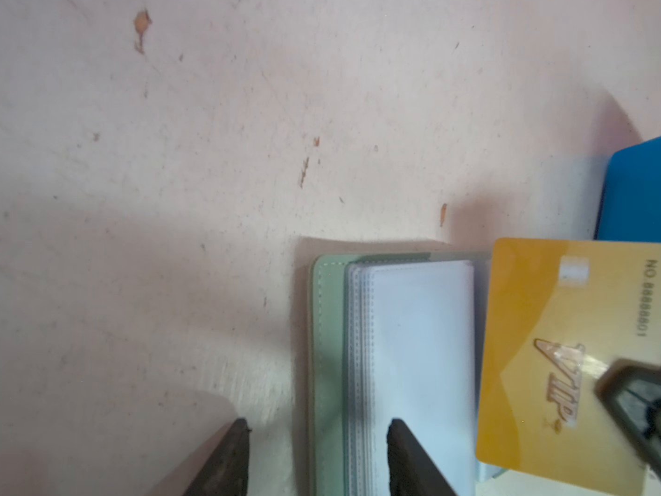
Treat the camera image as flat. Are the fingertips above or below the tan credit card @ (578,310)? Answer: Below.
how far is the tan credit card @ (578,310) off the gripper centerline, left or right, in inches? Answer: Right by 3.8 inches.
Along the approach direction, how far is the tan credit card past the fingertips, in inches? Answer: 1.3 inches.
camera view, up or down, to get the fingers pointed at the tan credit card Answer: Up.
